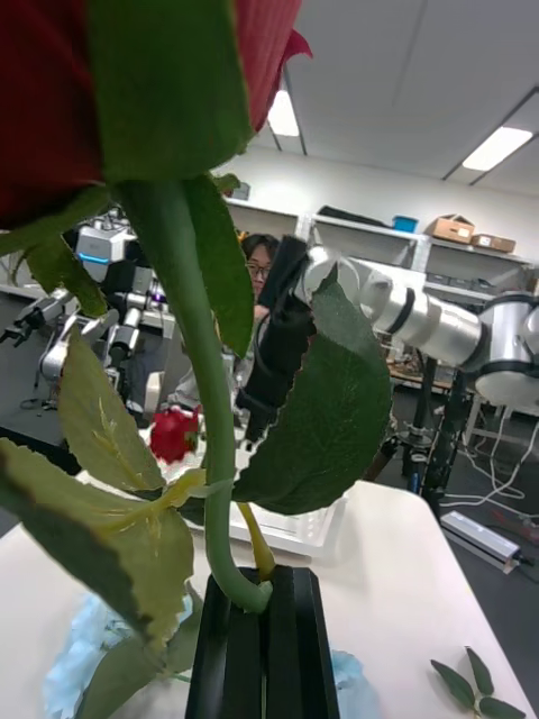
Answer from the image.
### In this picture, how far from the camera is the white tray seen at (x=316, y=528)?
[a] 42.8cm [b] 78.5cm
[b] 78.5cm

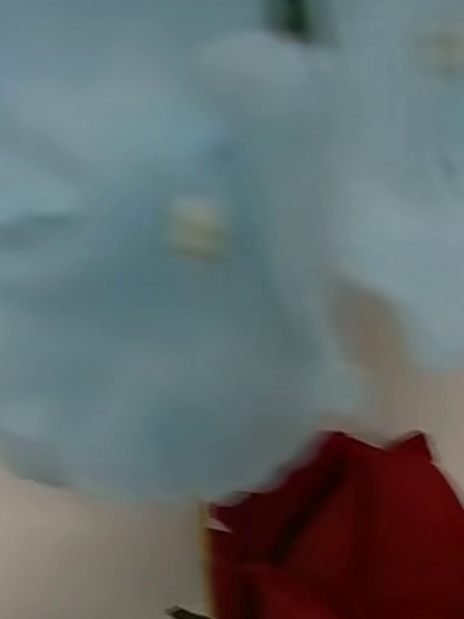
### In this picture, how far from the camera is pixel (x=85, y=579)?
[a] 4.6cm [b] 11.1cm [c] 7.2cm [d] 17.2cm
[d] 17.2cm

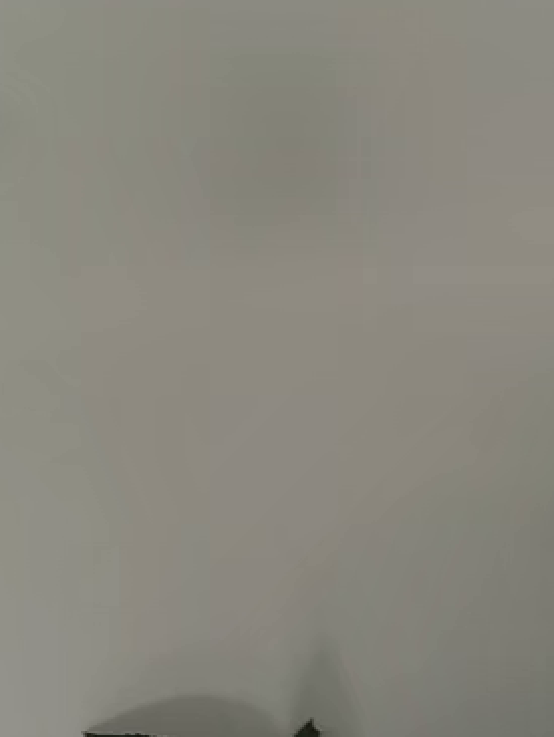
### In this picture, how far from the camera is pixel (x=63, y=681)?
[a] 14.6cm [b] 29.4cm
[b] 29.4cm

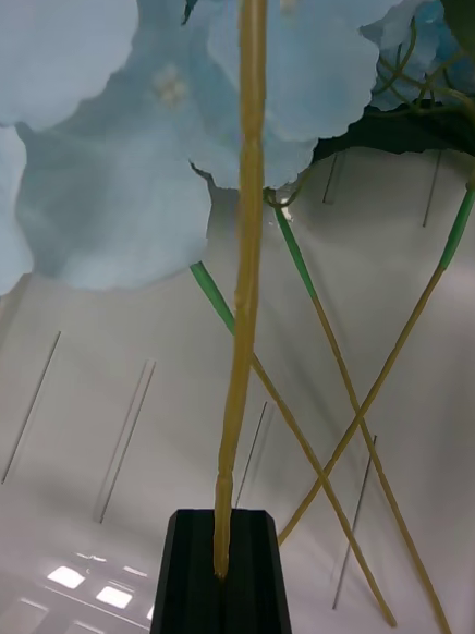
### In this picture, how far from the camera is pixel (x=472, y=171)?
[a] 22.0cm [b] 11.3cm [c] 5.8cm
[a] 22.0cm

